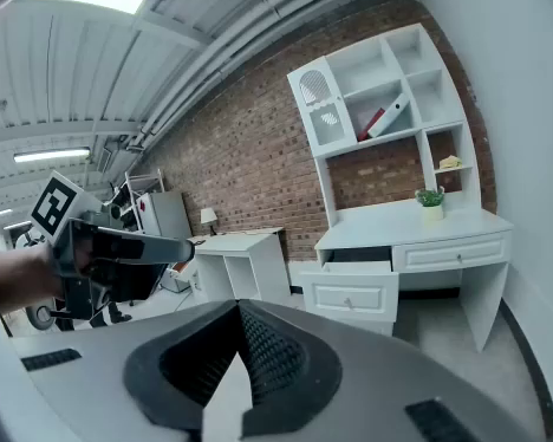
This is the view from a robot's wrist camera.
What's the depth to the open drawer at (351, 296)?
A: 0.68m
B: 0.43m
A
What is the Euclidean distance between the spot at pixel (210, 244) and the open drawer at (351, 296)?
A: 0.21m
B: 0.40m
C: 0.76m
D: 1.42m
D
Could you estimate how far the spot at pixel (210, 244) is from the camera?
A: 0.86m
B: 3.45m
C: 6.90m
D: 1.72m
D
